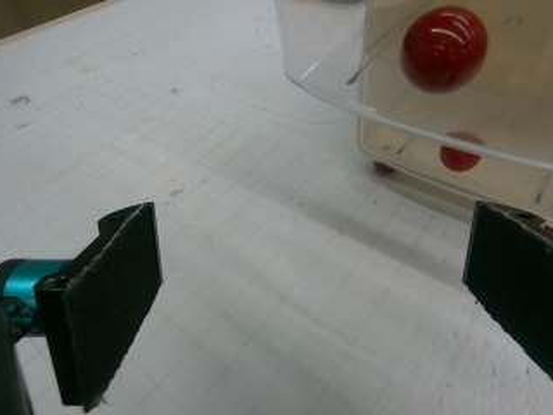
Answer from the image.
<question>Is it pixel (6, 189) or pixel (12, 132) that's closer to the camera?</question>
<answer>pixel (6, 189)</answer>
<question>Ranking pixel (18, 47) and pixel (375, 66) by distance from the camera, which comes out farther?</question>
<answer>pixel (18, 47)</answer>
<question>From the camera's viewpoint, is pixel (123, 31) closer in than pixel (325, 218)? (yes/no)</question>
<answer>No</answer>
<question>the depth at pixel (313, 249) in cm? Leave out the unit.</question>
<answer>20</answer>
